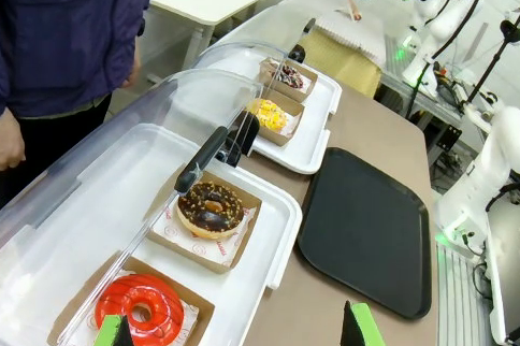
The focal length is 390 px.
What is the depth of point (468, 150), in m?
3.178
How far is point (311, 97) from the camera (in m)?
0.909
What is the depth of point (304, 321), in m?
0.483
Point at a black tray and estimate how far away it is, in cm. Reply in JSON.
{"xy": [363, 236], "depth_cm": 62.9}
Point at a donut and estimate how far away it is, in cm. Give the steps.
Location: (146, 293)
Edge pixels: (107, 288), (177, 335)
Apparent span = sqrt((177 - 107)^2 + (335 - 288)^2) = 84 px
Physical span ≈ 9.0 cm
Distance from the camera = focal length * physical span / apparent span = 390 * 9.0 / 84 = 41.8 cm
